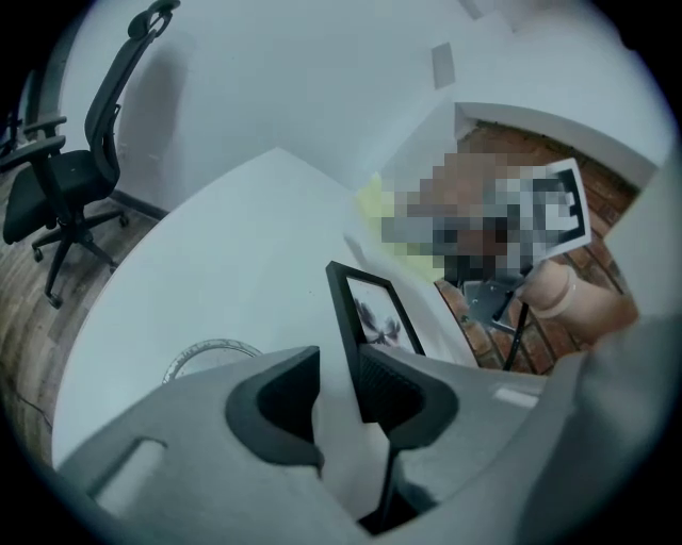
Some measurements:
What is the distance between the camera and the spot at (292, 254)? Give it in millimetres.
165 millimetres
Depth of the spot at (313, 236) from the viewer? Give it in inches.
8.5 inches
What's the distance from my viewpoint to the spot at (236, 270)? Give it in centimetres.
11.3 centimetres
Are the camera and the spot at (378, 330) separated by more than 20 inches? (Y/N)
N
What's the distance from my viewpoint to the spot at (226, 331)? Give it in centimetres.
8.2 centimetres
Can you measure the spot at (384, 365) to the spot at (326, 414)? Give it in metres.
0.054 metres
